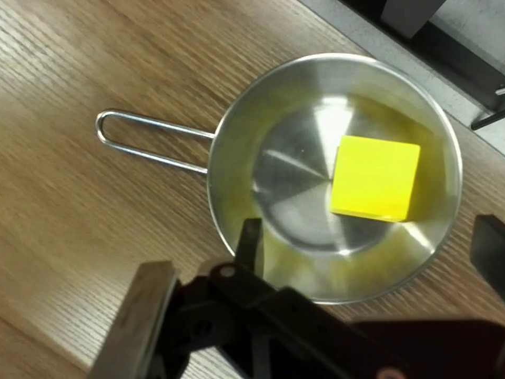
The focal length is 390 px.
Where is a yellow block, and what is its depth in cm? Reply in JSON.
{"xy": [375, 177], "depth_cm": 20.3}
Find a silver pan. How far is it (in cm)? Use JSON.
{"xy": [295, 205], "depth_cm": 23.5}
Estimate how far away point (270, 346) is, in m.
0.10
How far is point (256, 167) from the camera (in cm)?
23.4
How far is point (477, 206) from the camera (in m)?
0.23
